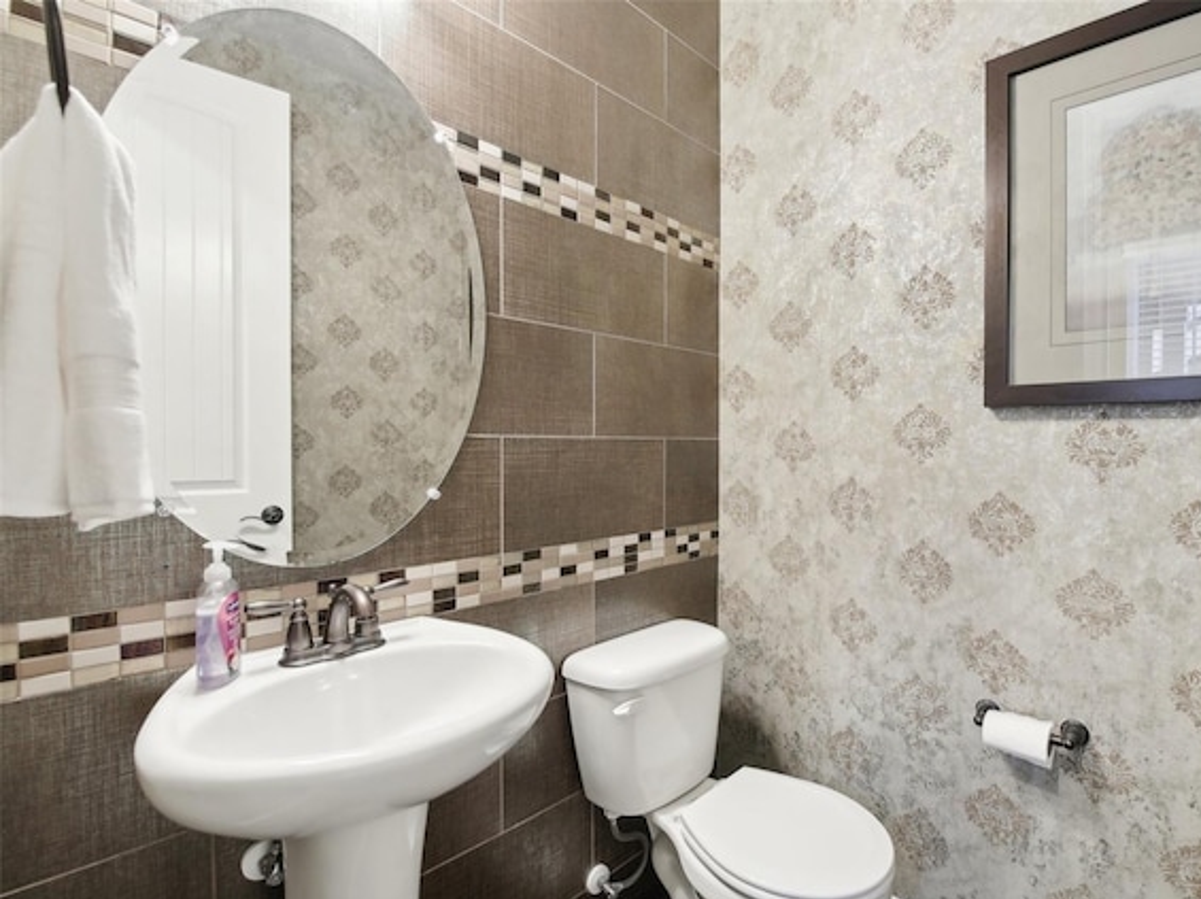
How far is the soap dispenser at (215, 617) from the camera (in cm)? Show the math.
Edges: (217, 543), (219, 688)
Physical span ≈ 20.0 cm
Span in the image = √((219 − 217)² + (688 − 543)²) = 145 px
Focal length ≈ 630 px
Depth = focal length × physical span ÷ span in the image = 630 × 20.0 ÷ 145 = 86.9 cm
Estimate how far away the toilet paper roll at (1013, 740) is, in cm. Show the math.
Edges: (980, 731), (1054, 748)
Physical span ≈ 15.2 cm
Span in the image = √((1054 − 980)² + (748 − 731)²) = 76 px
Depth = focal length × physical span ÷ span in the image = 630 × 15.2 ÷ 76 = 126.0 cm
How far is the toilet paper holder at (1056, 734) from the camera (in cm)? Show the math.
Edges: (972, 719), (1087, 746)
Physical span ≈ 23.2 cm
Span in the image = √((1087 − 972)² + (746 − 719)²) = 118 px
Depth = focal length × physical span ÷ span in the image = 630 × 23.2 ÷ 118 = 123.9 cm
